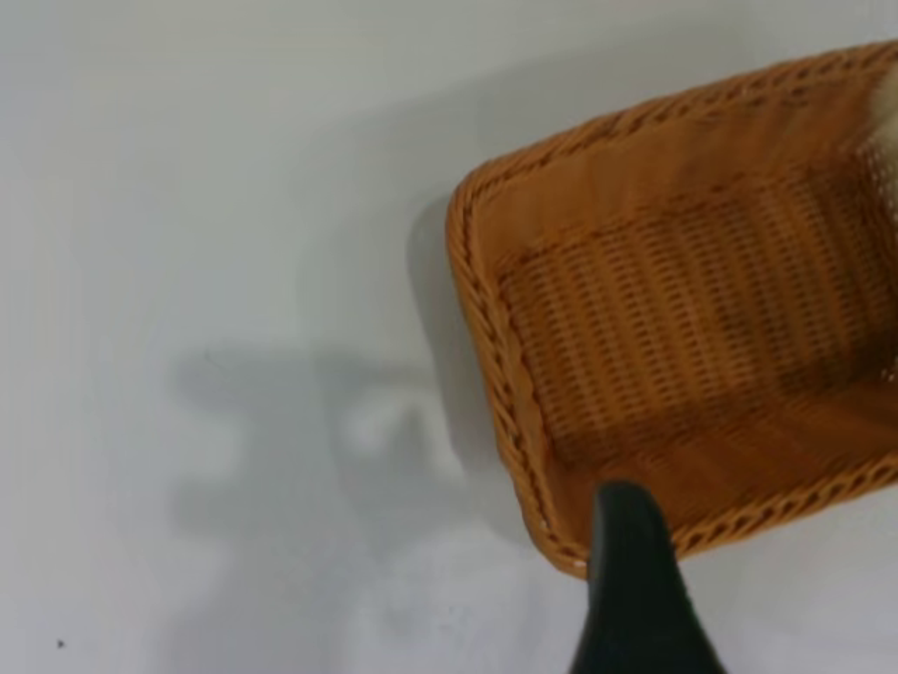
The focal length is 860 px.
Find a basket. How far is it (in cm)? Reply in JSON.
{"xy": [675, 311], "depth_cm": 48.4}
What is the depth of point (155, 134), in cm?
47.0
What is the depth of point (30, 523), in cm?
44.3
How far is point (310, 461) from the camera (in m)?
0.465
